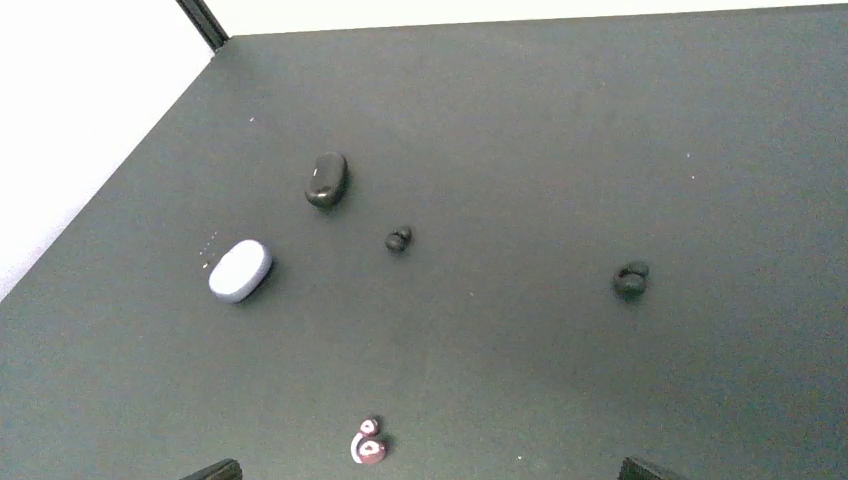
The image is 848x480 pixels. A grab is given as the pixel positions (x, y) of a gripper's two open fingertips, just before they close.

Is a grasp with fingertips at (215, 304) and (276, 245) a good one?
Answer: Yes

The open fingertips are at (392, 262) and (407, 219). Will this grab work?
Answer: Yes

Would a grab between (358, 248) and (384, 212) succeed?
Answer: No

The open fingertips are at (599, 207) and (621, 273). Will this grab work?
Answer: No

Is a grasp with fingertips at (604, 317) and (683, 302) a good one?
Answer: No

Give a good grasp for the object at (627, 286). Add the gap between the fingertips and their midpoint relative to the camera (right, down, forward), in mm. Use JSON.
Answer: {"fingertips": [[627, 307], [634, 254]], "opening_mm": 44, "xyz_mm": [153, 28, 312]}

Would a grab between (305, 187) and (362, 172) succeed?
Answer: Yes

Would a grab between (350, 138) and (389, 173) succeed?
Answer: No

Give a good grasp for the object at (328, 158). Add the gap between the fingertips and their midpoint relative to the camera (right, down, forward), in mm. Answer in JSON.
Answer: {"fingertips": [[301, 206], [353, 198]], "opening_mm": 59, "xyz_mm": [-94, -40, 442]}

